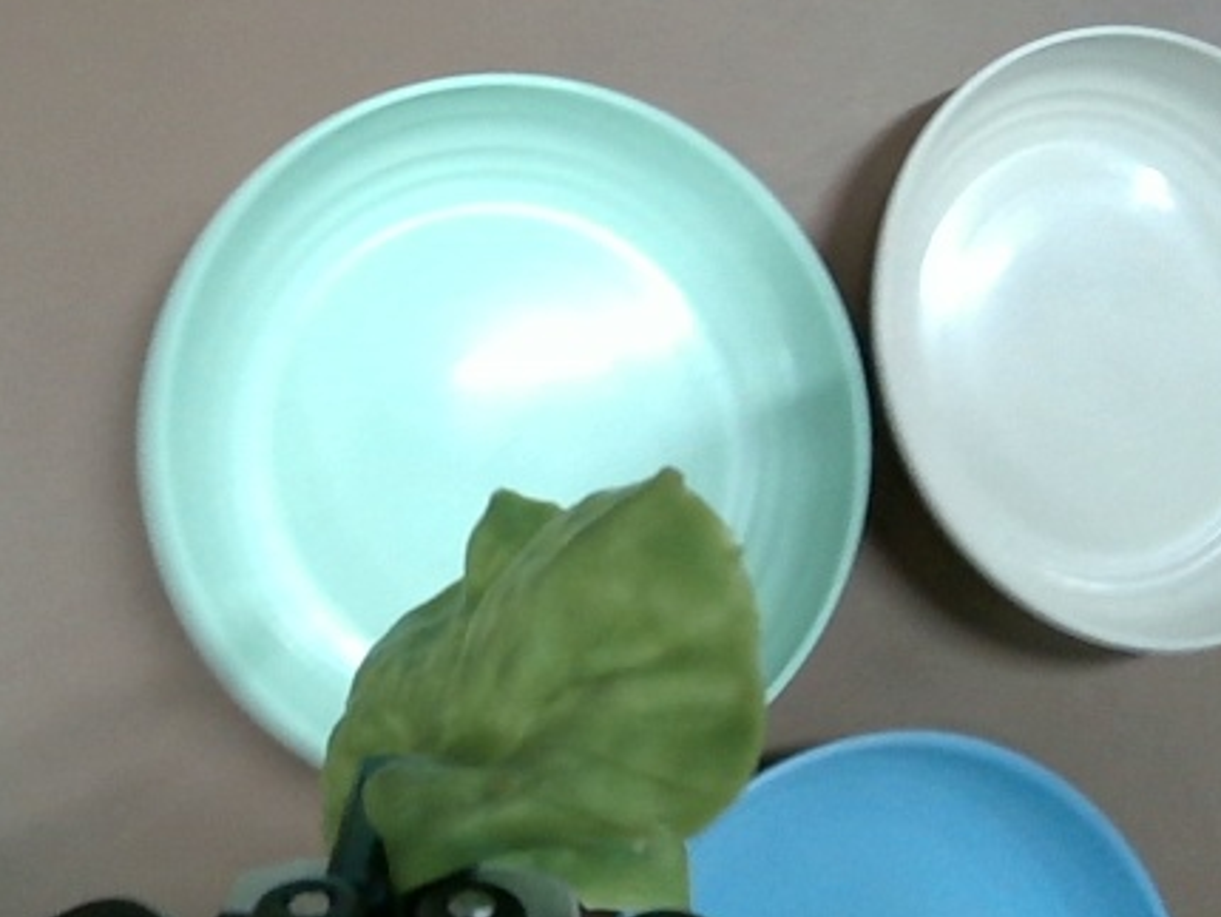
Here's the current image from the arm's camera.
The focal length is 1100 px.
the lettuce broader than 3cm yes
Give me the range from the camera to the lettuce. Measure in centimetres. 13.7
